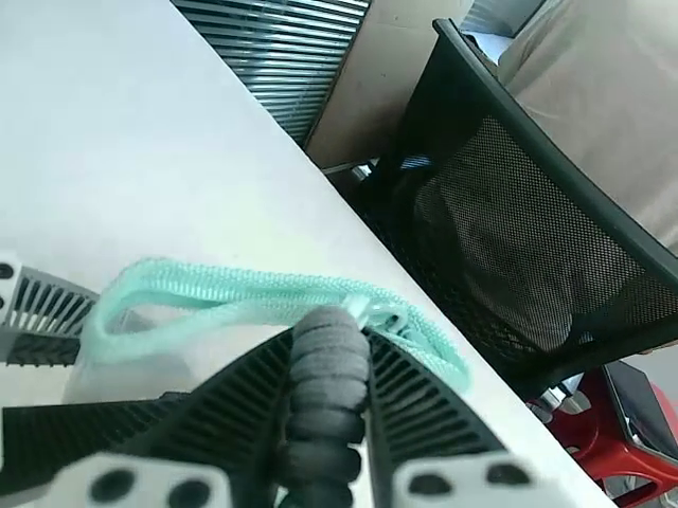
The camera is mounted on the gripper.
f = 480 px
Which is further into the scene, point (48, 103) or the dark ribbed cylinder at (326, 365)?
point (48, 103)

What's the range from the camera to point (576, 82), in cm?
69.2

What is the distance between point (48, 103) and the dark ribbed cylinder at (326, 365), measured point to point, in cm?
43.2

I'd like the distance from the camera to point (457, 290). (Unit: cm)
76.2

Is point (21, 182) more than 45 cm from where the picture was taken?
Nope.

